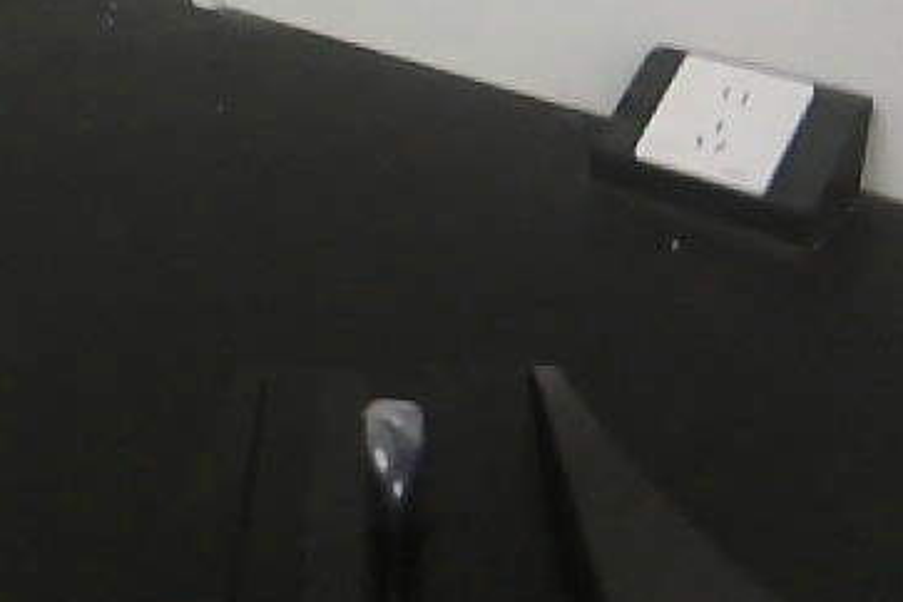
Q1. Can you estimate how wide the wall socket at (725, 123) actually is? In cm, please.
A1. 8.4 centimeters

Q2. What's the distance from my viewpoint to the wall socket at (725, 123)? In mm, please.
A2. 772 millimeters

